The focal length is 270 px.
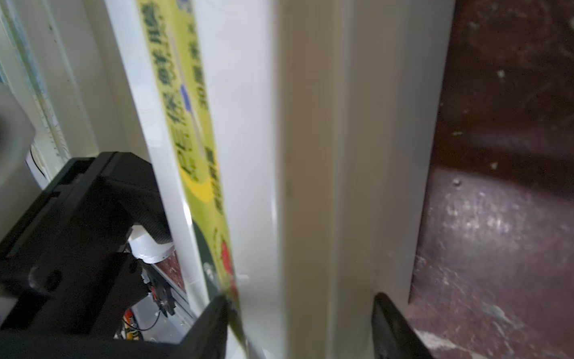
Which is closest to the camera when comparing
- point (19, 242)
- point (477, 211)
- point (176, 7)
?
point (176, 7)

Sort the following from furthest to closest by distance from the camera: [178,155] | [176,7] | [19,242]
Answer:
[19,242], [178,155], [176,7]

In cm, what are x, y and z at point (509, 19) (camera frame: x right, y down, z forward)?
(7.5, -5.0, 8.4)

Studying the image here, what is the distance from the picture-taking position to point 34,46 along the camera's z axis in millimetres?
174

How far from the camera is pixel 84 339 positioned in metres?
0.116

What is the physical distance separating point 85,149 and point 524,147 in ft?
0.850

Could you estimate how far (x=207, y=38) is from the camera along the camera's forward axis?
53mm

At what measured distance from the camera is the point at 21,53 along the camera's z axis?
0.198 meters

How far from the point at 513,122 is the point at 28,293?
0.215 meters

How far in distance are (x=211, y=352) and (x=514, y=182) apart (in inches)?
4.74

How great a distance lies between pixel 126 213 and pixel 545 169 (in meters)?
0.214

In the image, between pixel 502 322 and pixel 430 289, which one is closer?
pixel 502 322

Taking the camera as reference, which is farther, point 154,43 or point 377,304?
point 377,304

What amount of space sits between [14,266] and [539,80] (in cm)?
22.0

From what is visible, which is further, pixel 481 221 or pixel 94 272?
pixel 94 272

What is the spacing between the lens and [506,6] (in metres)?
0.083

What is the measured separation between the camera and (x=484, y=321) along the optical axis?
135 mm

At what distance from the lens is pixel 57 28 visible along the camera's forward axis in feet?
0.554

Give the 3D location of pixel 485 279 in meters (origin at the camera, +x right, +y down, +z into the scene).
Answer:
(0.092, 0.042, 0.126)

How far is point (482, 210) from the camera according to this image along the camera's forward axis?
0.114 metres

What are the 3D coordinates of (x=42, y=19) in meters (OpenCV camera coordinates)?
(-0.154, -0.095, 0.170)

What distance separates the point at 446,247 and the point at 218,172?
11.9 centimetres

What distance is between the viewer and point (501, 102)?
3.72 inches
